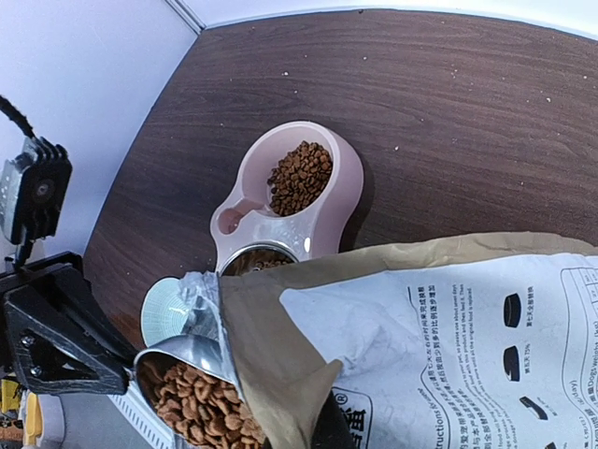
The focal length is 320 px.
Prompt: For my depth test, please say which of the spot at pixel (317, 62) and the spot at pixel (156, 168) is the farther object.
Response: spot at pixel (156, 168)

Prompt: Which one's nearer, the spot at pixel (228, 142) or the spot at pixel (313, 379)?
Response: spot at pixel (313, 379)

Prompt: Of the spot at pixel (213, 46) and the spot at pixel (305, 230), which is a longer way from the camera?
Response: spot at pixel (213, 46)

Prompt: How far away does the spot at pixel (500, 212) sit from the point where this was shot? Give it in centimeters. Number only.
Response: 30.1

